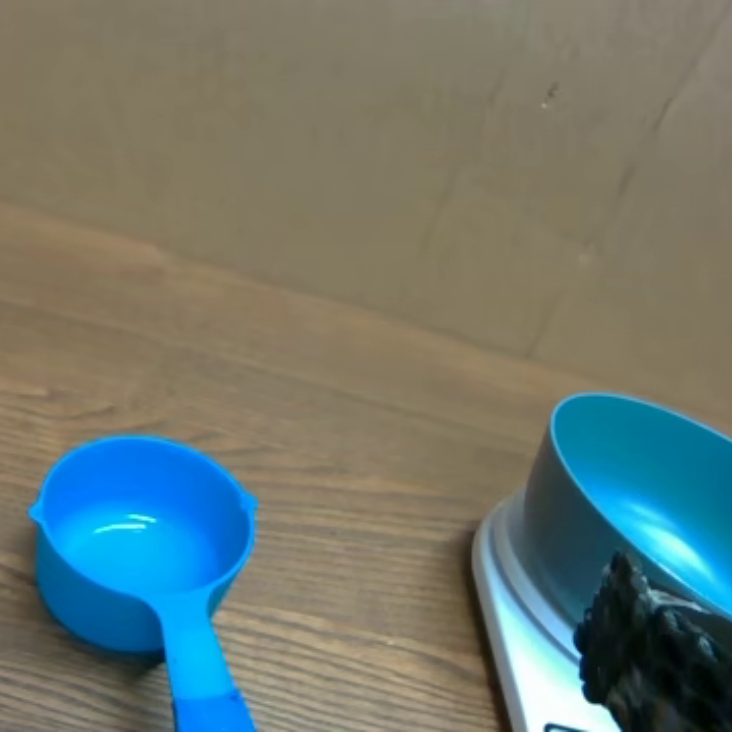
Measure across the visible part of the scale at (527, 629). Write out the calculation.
Actual size ~ 3.6 cm
Opposite edges: (490, 644), (561, 614)
Size in pixels = sqrt((561 - 490)**2 + (644 - 614)**2) = 77 px
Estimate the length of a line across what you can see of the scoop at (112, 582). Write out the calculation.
Actual size ~ 7.5 cm
Opposite edges: (36, 582), (230, 584)
Size in pixels = sqrt((230 - 36)**2 + (584 - 582)**2) = 194 px
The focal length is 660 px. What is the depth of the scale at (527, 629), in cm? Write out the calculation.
Distance = focal length * actual size / size in pixels = 660 * 3.6 / 77 = 30.9 cm
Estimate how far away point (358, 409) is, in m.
0.476
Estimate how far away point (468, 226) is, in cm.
59.9
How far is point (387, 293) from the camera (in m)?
0.630
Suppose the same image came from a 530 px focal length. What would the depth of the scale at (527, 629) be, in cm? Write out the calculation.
Distance = focal length * actual size / size in pixels = 530 * 3.6 / 77 = 24.8 cm
